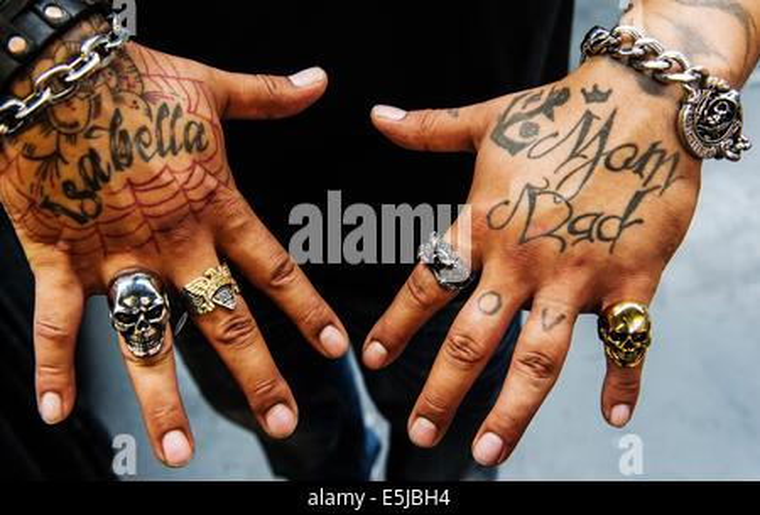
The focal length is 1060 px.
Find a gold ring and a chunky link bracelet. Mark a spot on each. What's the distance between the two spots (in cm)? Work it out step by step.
Gold ring: pixel (625, 333), depth ≈ 46.2 cm
Chunky link bracelet: pixel (700, 90), depth ≈ 46.0 cm
Offset across the image ≈ 11.0 cm
Depth offset = 46.2 - 46.0 = 0.2 cm
Distance = √(offset across the image² + depth offset²) = √(11.0² + 0.2²) = 11.0 cm
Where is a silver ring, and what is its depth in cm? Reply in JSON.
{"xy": [139, 311], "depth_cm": 45.7}
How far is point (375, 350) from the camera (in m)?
0.502
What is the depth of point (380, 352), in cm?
50.2
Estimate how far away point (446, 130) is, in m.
0.491
